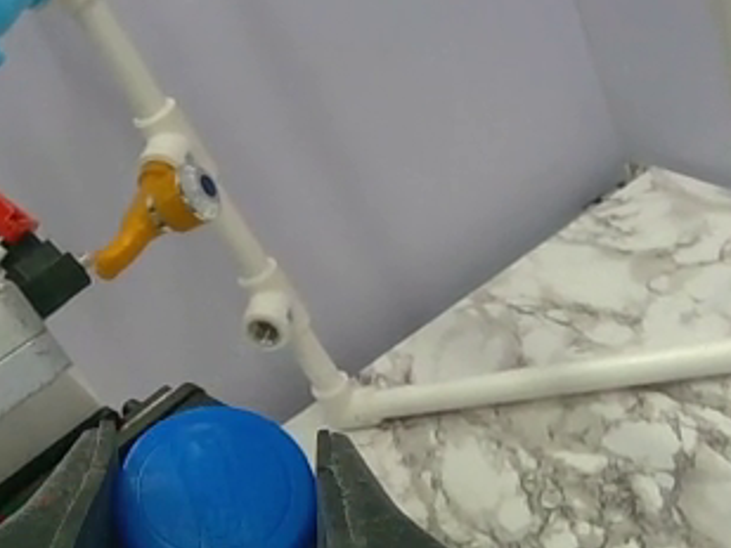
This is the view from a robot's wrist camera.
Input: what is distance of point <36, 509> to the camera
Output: Its depth is about 0.105 meters.
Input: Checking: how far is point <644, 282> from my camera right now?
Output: About 0.812 meters.
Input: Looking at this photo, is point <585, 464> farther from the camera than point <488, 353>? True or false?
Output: False
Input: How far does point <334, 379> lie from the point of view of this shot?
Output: Around 0.779 meters.
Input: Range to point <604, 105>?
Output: It's 0.963 meters away.
